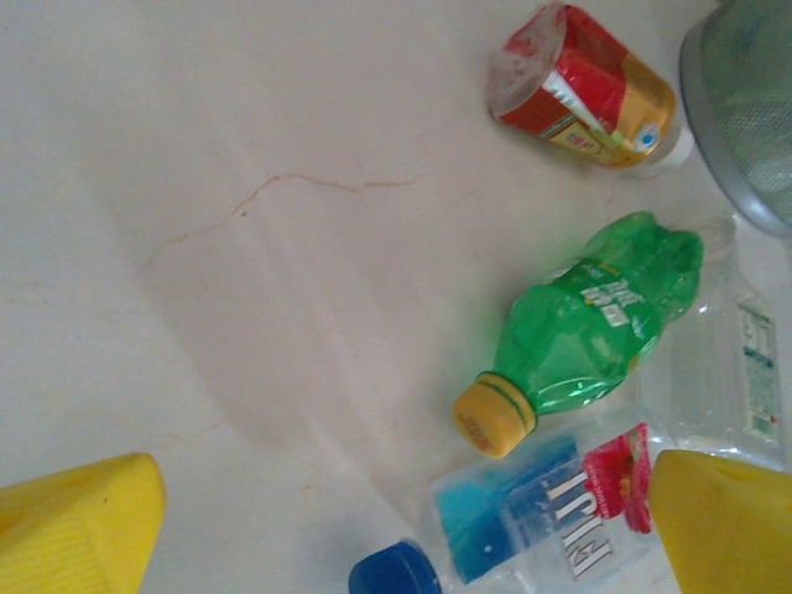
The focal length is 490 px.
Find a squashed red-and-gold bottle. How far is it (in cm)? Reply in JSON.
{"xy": [582, 87], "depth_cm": 24.4}
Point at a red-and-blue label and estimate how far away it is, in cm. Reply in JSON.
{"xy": [545, 507], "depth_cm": 17.4}
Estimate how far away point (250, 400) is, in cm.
18.5
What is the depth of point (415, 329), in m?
0.226
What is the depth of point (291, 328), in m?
0.198
